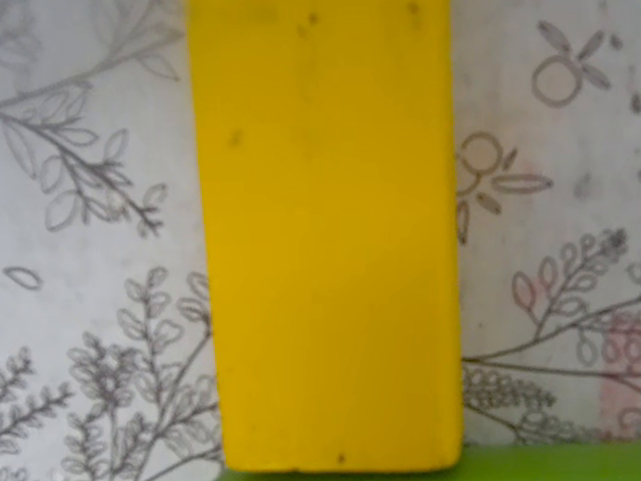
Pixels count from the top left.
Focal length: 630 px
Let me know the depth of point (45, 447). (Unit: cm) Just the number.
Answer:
10.1
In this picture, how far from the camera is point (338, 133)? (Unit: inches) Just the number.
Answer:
2.9
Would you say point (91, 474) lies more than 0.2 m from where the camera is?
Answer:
No.
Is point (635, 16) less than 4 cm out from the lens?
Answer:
No.
